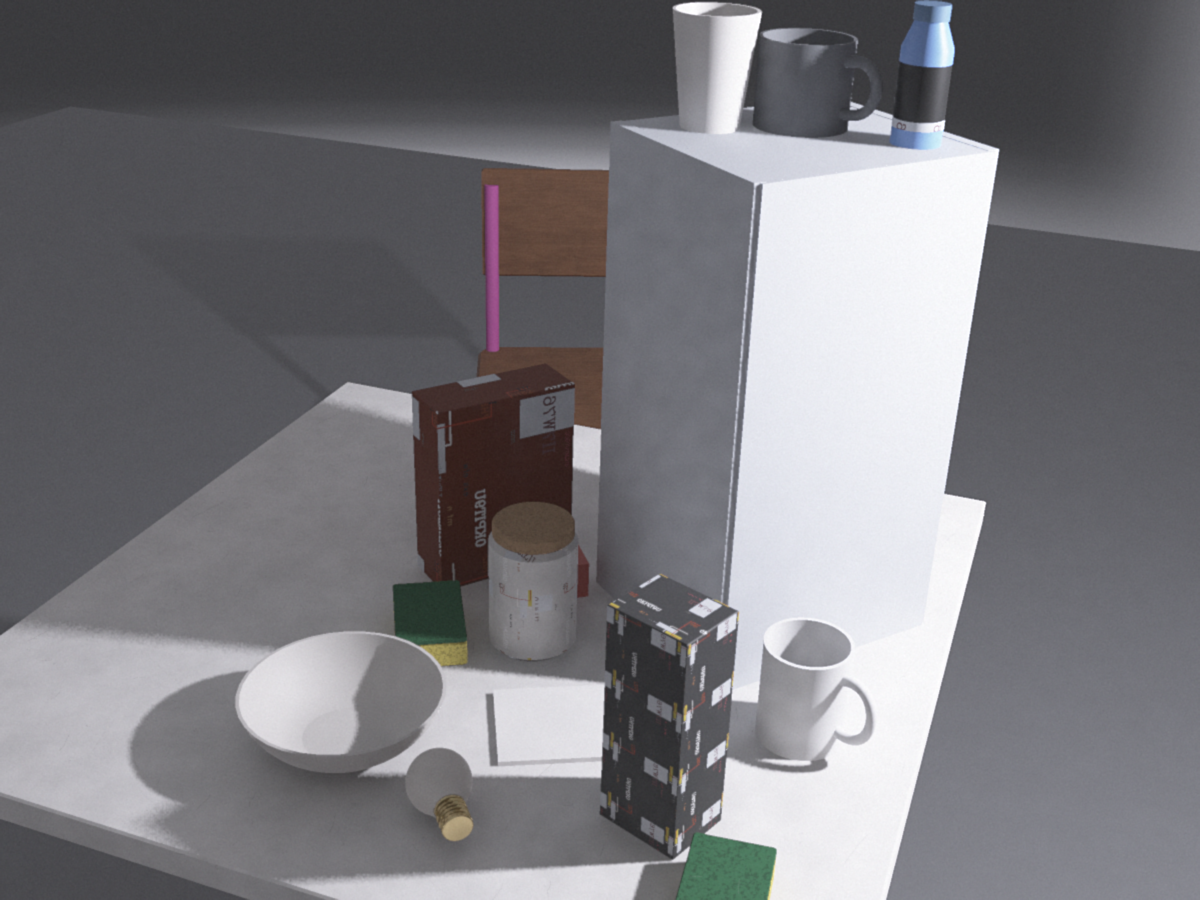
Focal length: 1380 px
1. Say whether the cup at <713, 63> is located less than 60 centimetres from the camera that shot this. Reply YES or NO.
NO
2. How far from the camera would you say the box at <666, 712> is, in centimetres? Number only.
103.0
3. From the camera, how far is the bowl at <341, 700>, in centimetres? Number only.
124.5
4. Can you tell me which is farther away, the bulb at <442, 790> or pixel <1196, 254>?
pixel <1196, 254>
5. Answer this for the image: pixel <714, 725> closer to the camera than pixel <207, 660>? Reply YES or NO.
YES
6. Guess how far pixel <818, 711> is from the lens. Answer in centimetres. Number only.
117.3
